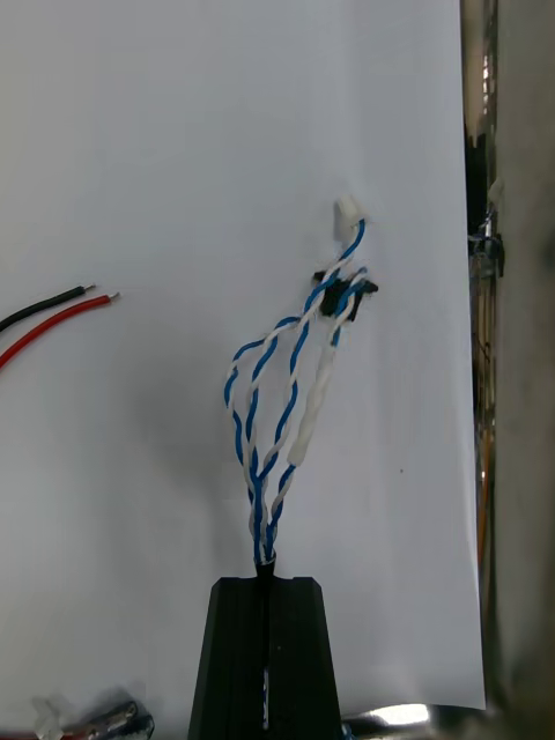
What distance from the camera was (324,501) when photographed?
13.1 cm

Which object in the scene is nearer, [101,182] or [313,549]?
[101,182]

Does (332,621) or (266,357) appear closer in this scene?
(266,357)

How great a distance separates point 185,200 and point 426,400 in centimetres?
8.0

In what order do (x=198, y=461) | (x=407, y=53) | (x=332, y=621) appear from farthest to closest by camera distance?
(x=332, y=621)
(x=198, y=461)
(x=407, y=53)

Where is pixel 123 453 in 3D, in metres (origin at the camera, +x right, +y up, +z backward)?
(-0.038, -0.022, -0.121)

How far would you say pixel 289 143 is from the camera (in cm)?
10.2

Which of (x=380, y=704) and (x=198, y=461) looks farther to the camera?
(x=380, y=704)

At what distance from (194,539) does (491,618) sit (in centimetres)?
9.7

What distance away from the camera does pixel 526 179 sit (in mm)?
108

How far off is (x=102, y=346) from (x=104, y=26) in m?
0.068

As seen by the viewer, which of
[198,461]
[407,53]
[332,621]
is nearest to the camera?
[407,53]

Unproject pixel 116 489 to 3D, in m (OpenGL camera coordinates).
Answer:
(-0.041, -0.033, -0.125)

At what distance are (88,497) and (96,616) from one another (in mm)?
42

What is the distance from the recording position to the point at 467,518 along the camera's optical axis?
0.136 meters

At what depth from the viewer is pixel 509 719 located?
145 millimetres

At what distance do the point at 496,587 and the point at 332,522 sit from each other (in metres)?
0.056

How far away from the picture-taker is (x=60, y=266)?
0.106 m

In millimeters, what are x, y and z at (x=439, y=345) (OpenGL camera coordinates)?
(45, 6, -120)

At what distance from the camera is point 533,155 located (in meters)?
0.107

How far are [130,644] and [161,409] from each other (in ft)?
0.263

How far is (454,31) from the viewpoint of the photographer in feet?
0.321

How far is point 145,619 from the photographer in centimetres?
13.9
